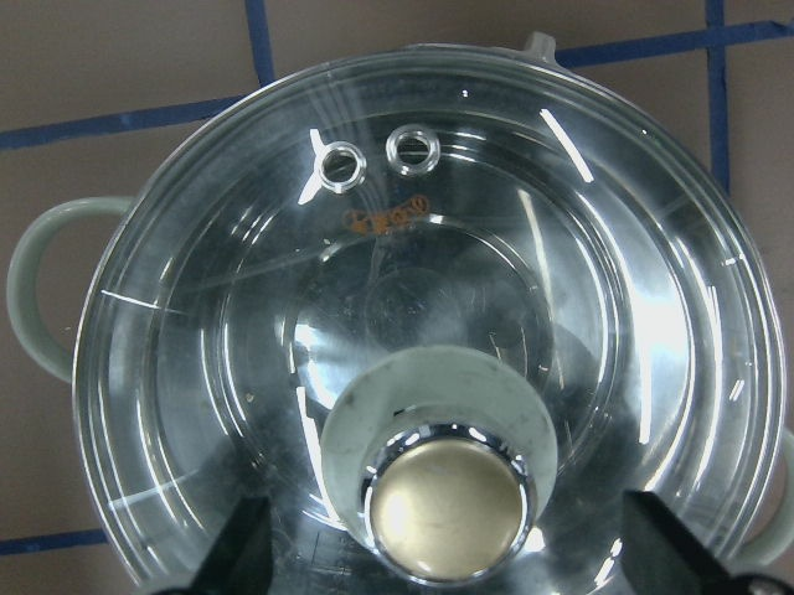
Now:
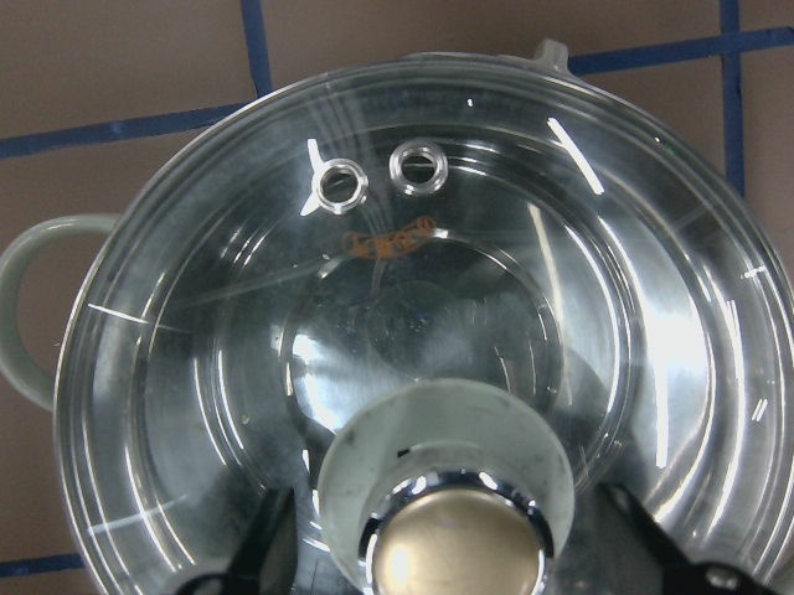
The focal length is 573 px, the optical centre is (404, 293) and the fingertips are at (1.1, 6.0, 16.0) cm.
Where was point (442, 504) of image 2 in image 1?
[434, 454]
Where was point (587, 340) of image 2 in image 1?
[577, 321]
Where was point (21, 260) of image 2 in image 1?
[41, 240]
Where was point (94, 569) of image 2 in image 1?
[115, 540]
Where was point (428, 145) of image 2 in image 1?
[422, 129]
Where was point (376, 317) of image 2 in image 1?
[375, 300]
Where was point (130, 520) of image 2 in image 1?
[147, 493]
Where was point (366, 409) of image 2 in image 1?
[364, 374]
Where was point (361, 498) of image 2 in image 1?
[360, 456]
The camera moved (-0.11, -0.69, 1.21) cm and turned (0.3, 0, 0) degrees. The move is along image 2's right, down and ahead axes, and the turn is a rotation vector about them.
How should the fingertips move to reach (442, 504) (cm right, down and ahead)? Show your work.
Match in image 1: (434, 454)
Lens distortion: small
Without the rotation = (434, 454) rotated by (-0.3, 0, 0) degrees = (434, 457)
Disparity in y = 457 − 504 = -47 px
Pixels from centre = 457 − 293 = 164 px
Depth = (focal length × move down − pixels from centre × move ahead) ÷ disparity = (573 × (-0.69) − 164 × 1.21) ÷ (-47) = (-395.37 − 198.44) ÷ (-47) = -593.81 ÷ (-47) = 12.6 cm
Right of the camera = (x − centre x) × depth ÷ focal length = (442 − 404) × 12.6 ÷ 573 = 0.8 cm
Down from the camera = (y − centre y) × depth ÷ focal length = (504 − 293) × 12.6 ÷ 573 = 4.6 cm
From the fingertips = (right, down, depth) − fingertips = (0.8, 4.6, 12.6) − (1.1, 6.0, 16.0) = (-0.3, -1.4, -3.4) cm
Between the fingers? maybe
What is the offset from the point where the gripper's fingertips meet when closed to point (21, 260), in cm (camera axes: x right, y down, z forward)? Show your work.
Match in image 1: (41, 240)
Lens distortion: small
Without the rotation = (41, 240) rotated by (-0.3, 0, 0) degrees = (41, 243)
Disparity in x = 41 − 21 = 20 px
Pixels from centre = 41 − 404 = -363 px
Depth = (focal length × move right − pixels from centre × move ahead) ÷ disparity = (573 × (-0.11) − (-363) × 1.21) ÷ 20 = (-63.03 − (-439.23)) ÷ 20 = 376.2 ÷ 20 = 18.8 cm
Right of the camera = (x − centre x) × depth ÷ focal length = (21 − 404) × 18.8 ÷ 573 = -12.6 cm
Down from the camera = (y − centre y) × depth ÷ focal length = (260 − 293) × 18.8 ÷ 573 = -1.1 cm
From the fingertips = (right, down, depth) − fingertips = (-12.6, -1.1, 18.8) − (1.1, 6.0, 16.0) = (-13.7, -7.1, 2.8) cm
Between the fingers? no
